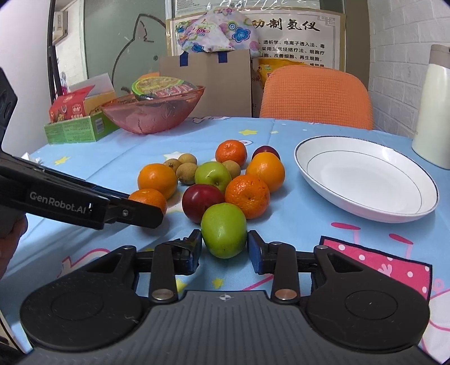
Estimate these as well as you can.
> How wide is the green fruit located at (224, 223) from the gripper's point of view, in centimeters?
around 2.9 centimeters
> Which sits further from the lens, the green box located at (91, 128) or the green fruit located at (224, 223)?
the green box
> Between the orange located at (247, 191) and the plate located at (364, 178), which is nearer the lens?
the orange
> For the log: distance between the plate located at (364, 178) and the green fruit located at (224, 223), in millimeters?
around 214 millimeters
